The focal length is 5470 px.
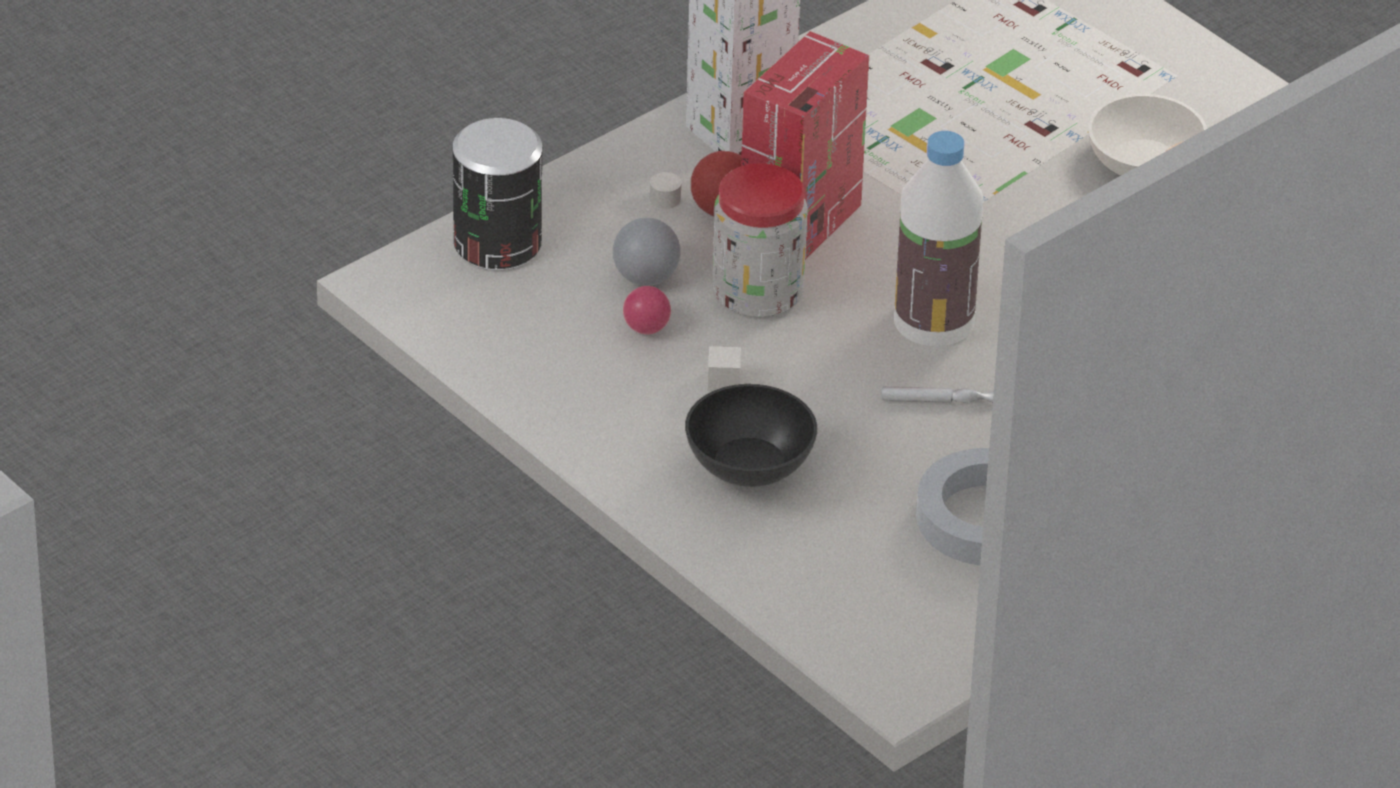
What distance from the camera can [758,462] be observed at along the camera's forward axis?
4388 mm

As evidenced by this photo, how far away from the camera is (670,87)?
226.92 inches

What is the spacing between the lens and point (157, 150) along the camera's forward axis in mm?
5663

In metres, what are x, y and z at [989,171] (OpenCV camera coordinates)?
(0.248, -0.190, 4.685)

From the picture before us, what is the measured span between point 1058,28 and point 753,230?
50.0cm

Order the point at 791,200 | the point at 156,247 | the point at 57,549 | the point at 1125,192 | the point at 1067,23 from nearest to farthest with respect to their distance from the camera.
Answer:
the point at 1125,192 < the point at 791,200 < the point at 1067,23 < the point at 57,549 < the point at 156,247

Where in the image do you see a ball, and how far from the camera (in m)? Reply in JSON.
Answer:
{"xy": [647, 310], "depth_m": 4.484}

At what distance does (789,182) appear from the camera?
14.730 feet

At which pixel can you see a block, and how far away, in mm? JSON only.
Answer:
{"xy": [723, 367], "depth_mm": 4442}

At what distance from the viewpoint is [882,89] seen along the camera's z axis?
15.645 ft

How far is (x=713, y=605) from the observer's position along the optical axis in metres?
4.275

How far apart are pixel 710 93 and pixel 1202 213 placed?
2.929 feet

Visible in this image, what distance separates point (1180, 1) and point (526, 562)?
113.9cm

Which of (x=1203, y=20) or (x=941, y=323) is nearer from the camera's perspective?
(x=941, y=323)

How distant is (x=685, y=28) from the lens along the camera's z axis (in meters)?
5.843

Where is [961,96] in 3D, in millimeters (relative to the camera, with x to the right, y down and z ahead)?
(228, -259, 4764)

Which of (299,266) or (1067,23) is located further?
(299,266)

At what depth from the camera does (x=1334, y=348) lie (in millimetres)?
4072

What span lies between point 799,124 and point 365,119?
1303 mm
